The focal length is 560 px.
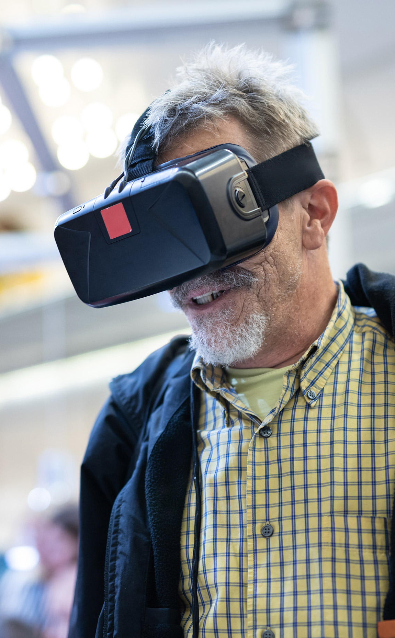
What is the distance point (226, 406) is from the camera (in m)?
1.01

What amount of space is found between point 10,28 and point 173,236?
1.77 metres

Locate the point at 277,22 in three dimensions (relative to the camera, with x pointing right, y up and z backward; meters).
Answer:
(0.29, 1.09, -2.04)

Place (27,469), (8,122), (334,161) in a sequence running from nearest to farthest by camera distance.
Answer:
(334,161), (8,122), (27,469)

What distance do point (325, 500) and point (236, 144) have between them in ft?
2.01

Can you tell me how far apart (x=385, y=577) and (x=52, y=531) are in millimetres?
2214

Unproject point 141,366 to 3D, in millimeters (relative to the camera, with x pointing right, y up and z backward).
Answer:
(-116, -100, -1162)

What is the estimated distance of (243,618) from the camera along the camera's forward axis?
83cm

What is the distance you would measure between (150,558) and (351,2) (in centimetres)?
227

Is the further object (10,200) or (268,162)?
(10,200)

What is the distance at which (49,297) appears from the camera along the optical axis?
4662 millimetres

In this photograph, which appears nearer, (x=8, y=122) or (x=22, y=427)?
(x=8, y=122)

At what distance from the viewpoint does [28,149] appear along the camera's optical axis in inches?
122

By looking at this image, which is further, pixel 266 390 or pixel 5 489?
pixel 5 489

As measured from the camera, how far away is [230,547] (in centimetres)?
88

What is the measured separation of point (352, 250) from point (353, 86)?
89cm

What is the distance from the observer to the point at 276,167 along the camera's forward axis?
93 cm

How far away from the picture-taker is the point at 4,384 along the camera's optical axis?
208 inches

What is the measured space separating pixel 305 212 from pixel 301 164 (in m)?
0.09

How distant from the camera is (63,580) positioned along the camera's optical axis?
7.82ft

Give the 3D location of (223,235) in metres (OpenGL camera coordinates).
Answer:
(0.04, 0.12, -0.78)

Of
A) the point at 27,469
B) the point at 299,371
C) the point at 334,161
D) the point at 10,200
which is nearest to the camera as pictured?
the point at 299,371

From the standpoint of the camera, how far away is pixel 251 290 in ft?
3.14
